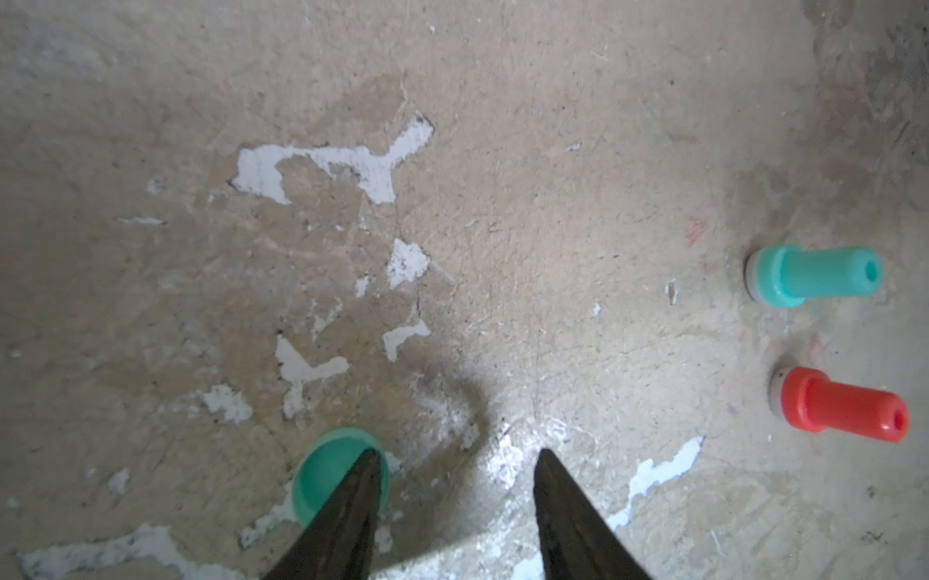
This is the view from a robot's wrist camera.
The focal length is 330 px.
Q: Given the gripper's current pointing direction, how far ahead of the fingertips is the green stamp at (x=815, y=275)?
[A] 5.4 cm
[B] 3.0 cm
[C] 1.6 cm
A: A
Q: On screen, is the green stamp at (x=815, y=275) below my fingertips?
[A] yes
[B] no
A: B
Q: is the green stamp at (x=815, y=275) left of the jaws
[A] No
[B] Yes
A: A
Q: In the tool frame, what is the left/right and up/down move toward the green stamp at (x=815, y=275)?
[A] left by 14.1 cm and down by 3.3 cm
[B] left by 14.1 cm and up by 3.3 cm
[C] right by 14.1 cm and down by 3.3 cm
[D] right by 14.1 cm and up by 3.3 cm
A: D
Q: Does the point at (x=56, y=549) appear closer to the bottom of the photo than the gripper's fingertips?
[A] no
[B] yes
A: B
